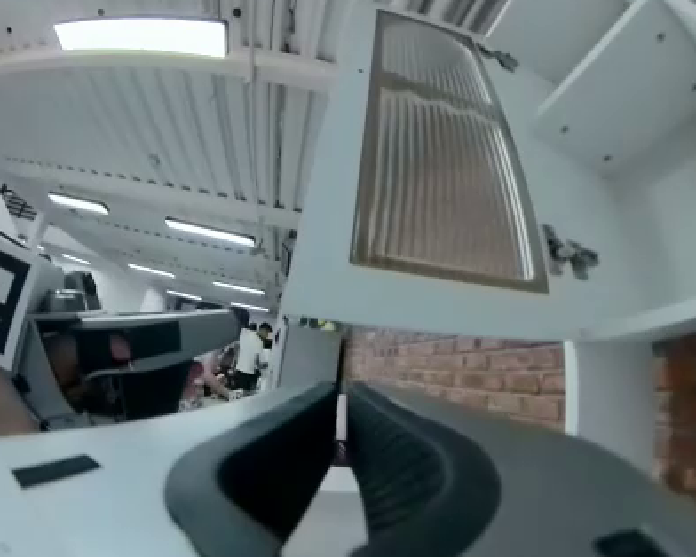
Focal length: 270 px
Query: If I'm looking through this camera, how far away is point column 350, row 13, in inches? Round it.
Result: ~42 inches.
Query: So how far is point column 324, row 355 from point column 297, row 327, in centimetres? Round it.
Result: ~35 centimetres.
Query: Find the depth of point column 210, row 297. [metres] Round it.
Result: ~5.15 metres.
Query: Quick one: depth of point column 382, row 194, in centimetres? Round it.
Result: ~24 centimetres.
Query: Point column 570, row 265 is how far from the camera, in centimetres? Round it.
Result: ~26 centimetres.
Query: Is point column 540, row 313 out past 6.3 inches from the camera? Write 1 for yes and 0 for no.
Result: 1
